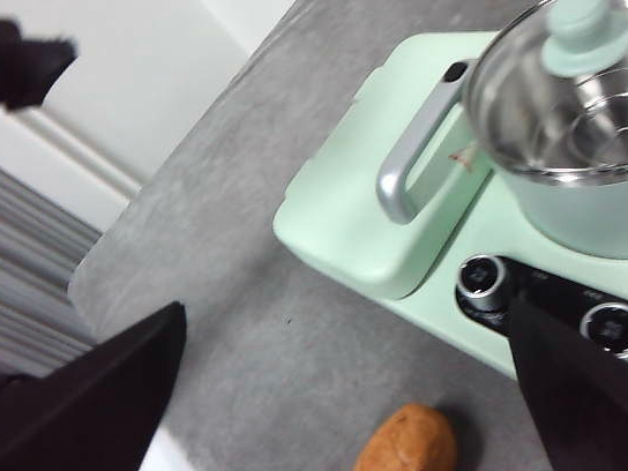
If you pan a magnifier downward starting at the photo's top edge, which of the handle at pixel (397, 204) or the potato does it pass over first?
the handle
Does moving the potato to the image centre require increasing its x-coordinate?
no
